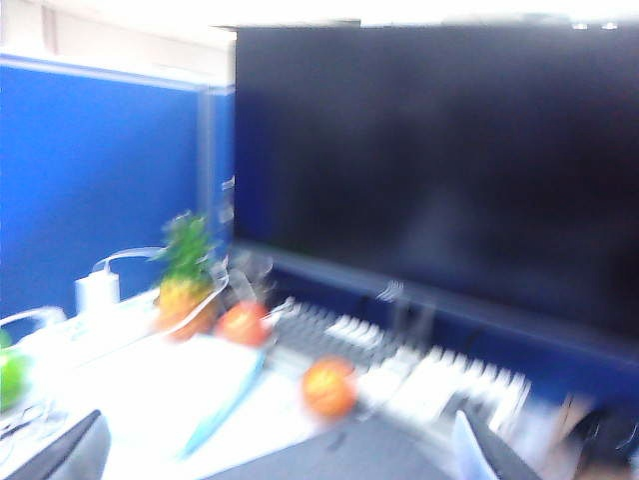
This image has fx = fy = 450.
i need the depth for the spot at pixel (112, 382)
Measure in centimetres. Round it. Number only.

66

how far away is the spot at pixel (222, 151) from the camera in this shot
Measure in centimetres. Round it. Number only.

99

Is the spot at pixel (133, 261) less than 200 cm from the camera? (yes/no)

Yes

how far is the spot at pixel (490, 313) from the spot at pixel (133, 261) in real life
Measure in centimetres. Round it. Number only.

66

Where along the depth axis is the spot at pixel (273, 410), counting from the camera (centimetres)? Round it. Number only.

62

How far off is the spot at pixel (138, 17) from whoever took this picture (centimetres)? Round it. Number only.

146

